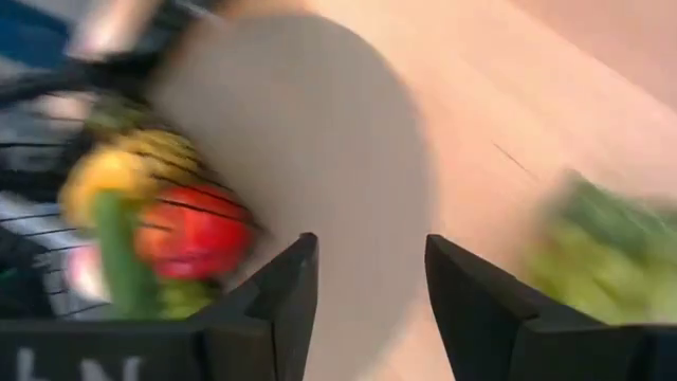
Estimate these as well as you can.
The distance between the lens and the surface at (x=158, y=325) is 0.035 metres.
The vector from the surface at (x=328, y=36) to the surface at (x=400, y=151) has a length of 0.126 metres.
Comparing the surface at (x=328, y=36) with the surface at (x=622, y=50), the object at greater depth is the surface at (x=328, y=36).
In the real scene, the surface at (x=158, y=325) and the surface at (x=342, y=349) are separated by 0.262 metres, point to point.
